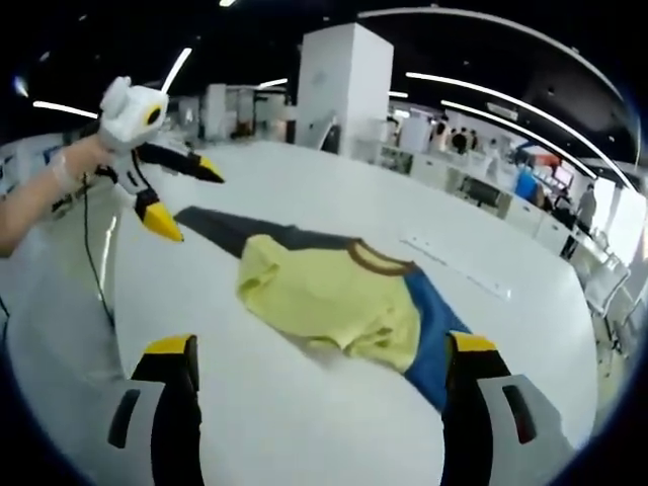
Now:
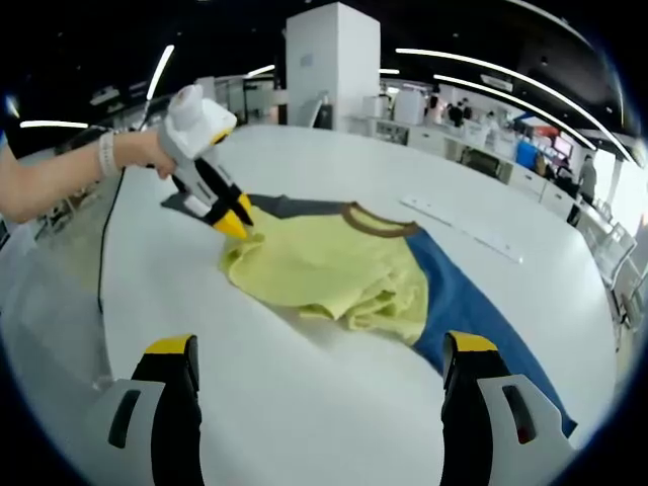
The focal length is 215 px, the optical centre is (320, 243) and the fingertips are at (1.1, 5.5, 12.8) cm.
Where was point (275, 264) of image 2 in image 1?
[288, 295]
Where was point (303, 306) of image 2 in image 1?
[314, 336]
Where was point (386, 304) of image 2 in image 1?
[383, 338]
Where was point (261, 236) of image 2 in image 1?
[277, 267]
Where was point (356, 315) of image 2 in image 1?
[358, 345]
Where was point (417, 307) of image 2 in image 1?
[409, 340]
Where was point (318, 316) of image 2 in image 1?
[325, 345]
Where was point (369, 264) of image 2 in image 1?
[370, 300]
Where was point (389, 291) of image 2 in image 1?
[387, 328]
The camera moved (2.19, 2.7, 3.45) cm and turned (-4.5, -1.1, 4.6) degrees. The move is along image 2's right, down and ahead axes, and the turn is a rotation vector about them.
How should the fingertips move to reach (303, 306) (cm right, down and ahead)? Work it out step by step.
Match in image 1: (314, 336)
Lens distortion: small
Corrected for the turn = (314, 336) rotated by (4.5, 1.1, -4.6) degrees = (325, 317)
Parallax in x = 325 - 303 = 22 px
Pixels from centre = 325 - 320 = 5 px
Depth = (focal length · move right - pixels from centre · move ahead) / parallax = (215 · 2.19 - 5 · 3.45) / 22 = (470.85 - 17.25) / 22 = 453.6 / 22 = 20.6 cm
Right of the camera ≈ -1.7 cm
Down from the camera ≈ 6.2 cm
From the fingertips = (right, down, depth) - fingertips = (-1.7, 6.2, 20.6) - (1.1, 5.5, 12.8) = (-2.8, 0.7, 7.8) cm
Between the fingers? no
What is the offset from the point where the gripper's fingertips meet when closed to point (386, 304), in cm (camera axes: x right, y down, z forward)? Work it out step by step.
Match in image 1: (383, 338)
Lens distortion: too large to triangulate
Estimated depth ≈ 20.0 cm
Right of the camera ≈ 6.5 cm
Down from the camera ≈ 6.0 cm
From the fingertips = (right, down, depth) - fingertips = (6.5, 6.0, 20.0) - (1.1, 5.5, 12.8) = (5.4, 0.5, 7.2) cm
Between the fingers? no
